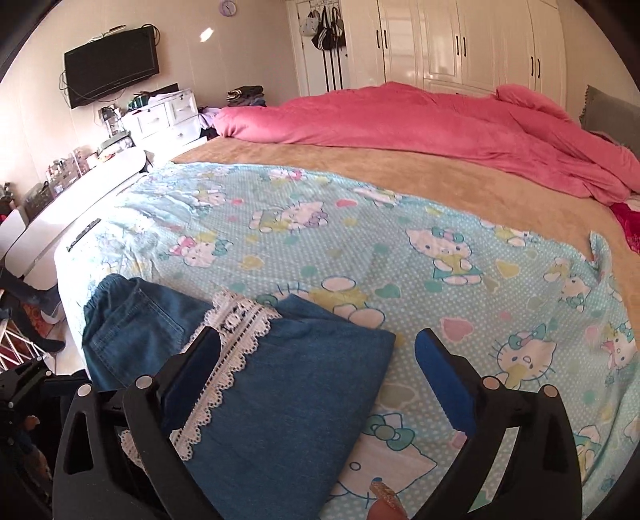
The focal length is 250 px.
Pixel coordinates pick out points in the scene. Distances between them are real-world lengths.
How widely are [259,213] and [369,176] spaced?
0.773 feet

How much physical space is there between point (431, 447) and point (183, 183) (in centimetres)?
73.0

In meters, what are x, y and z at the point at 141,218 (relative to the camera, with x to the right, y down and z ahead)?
(-0.424, -0.107, 0.471)

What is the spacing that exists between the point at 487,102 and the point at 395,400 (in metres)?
1.07

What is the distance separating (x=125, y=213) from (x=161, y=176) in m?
0.23

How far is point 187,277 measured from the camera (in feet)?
1.02

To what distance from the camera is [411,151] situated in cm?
59.1

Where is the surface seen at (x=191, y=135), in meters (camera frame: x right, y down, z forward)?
(-0.947, -0.954, 1.477)

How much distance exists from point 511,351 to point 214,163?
0.80m

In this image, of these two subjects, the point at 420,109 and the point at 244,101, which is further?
the point at 244,101

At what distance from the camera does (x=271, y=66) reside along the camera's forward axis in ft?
7.41

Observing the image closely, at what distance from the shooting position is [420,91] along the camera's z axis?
80.9cm

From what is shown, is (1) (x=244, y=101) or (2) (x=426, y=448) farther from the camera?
(1) (x=244, y=101)

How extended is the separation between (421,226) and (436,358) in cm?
28.3

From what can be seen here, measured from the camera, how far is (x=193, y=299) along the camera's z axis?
0.869 feet

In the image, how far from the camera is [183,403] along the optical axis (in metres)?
0.07

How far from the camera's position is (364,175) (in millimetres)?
482

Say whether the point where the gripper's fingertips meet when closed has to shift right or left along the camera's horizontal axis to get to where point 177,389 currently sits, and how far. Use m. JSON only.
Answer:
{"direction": "left", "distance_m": 0.051}

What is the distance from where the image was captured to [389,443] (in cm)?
14.1

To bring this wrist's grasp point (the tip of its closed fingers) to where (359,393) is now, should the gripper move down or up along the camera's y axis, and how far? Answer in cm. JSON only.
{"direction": "down", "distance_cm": 6.3}

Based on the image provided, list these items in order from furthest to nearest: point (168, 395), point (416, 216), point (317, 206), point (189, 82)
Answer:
point (189, 82) → point (317, 206) → point (416, 216) → point (168, 395)

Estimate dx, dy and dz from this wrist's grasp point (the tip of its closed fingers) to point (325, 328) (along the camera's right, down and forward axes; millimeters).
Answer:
(5, 21, 80)

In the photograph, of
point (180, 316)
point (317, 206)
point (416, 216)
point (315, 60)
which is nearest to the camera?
point (180, 316)

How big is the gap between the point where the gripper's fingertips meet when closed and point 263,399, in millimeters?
89

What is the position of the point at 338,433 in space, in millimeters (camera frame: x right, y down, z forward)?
(14, 121, 143)

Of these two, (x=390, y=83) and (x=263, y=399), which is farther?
(x=390, y=83)

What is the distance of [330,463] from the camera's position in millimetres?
128
